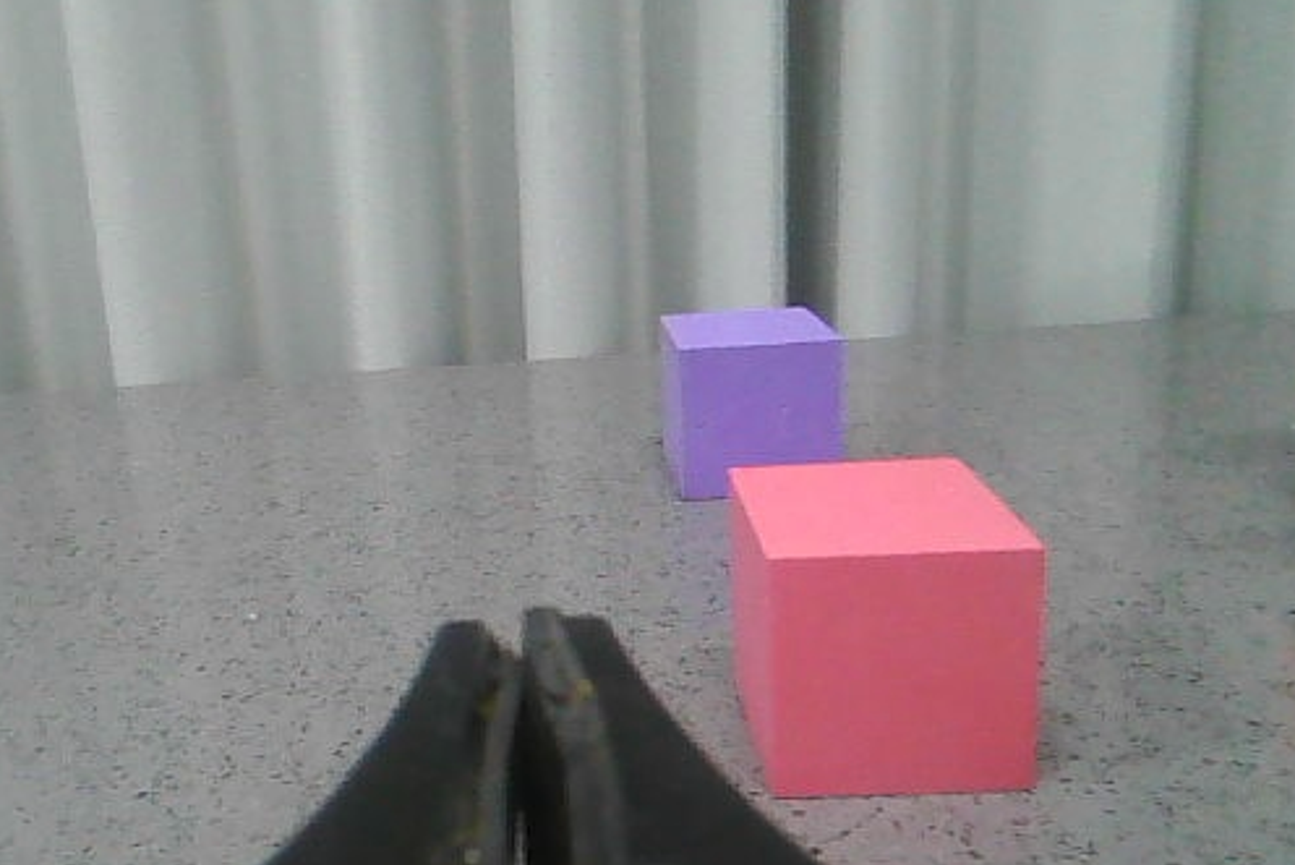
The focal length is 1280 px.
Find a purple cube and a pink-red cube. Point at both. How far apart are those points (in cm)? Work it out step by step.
Purple cube: pixel (755, 377), depth: about 47.7 cm
Pink-red cube: pixel (889, 576), depth: about 28.0 cm
Difference in the image plane: about 4.9 cm
Depth difference = 47.7 - 28.0 = 19.7 cm
Straight-line distance = sqrt(difference in the image plane^2 + depth difference^2) = sqrt(4.9^2 + 19.7^2) = 20.3 cm
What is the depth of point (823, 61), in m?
0.693
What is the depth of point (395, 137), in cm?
68.7
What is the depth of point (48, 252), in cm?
71.3
